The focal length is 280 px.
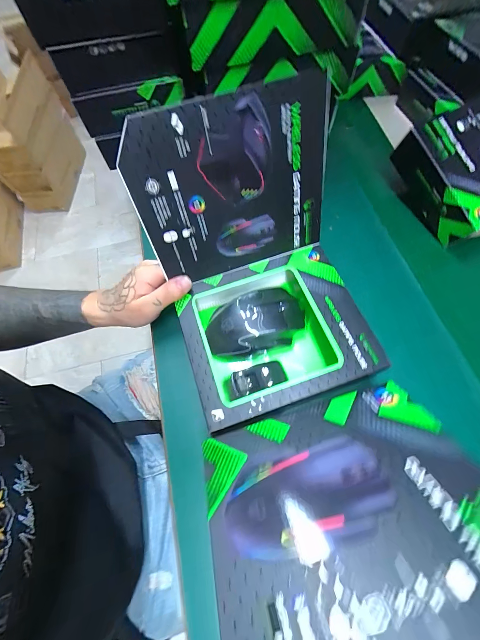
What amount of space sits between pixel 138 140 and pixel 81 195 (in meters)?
1.60

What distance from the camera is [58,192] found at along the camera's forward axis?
4.287ft

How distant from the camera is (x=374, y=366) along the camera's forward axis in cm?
26.2

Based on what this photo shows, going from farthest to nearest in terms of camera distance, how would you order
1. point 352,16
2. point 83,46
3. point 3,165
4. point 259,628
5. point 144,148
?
point 3,165 → point 83,46 → point 352,16 → point 144,148 → point 259,628

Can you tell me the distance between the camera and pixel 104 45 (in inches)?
13.16

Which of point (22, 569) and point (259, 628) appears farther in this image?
point (22, 569)

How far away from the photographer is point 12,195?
1.32 metres

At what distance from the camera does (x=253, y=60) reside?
12.05 inches

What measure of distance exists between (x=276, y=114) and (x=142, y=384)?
44.2cm

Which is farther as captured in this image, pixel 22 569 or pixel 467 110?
pixel 467 110

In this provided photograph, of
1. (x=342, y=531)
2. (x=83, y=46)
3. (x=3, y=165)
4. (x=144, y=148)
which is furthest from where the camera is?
(x=3, y=165)

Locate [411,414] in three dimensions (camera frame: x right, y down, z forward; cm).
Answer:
(13.7, 7.6, 22.1)

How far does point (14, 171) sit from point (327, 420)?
161.8 centimetres

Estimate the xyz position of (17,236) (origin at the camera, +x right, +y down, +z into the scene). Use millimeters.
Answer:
(-1173, -438, 1453)

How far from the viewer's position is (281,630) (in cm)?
14.2

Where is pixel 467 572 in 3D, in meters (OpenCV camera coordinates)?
(0.112, 0.125, 0.136)

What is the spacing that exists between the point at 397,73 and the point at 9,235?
1750 millimetres

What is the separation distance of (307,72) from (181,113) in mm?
104

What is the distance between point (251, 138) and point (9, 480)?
334mm

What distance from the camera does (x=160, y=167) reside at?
8.93 inches

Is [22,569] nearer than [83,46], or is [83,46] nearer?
[22,569]

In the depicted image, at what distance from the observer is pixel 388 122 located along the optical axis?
54.3 cm

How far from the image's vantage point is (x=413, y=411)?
0.22m
